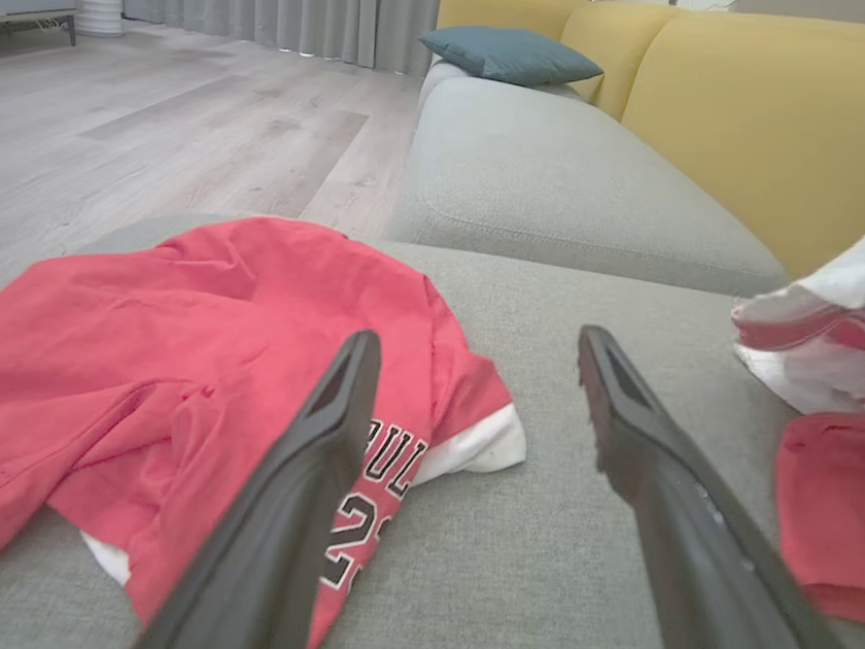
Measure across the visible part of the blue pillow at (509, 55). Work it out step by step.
Real size: about 56.5 cm
Opposite edges: (428, 48), (594, 63)
Size in the image = sqrt((594 - 428)^2 + (63 - 48)^2) = 167 px
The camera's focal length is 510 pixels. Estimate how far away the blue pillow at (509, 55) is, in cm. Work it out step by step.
Depth = focal length * real size / size in the image = 510 * 56.5 / 167 = 172.5 cm
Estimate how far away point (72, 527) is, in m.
0.183
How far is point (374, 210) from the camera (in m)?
1.409
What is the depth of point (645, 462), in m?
0.075
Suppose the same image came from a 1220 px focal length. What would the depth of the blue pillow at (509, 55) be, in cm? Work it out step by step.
Depth = focal length * real size / size in the image = 1220 * 56.5 / 167 = 412.8 cm
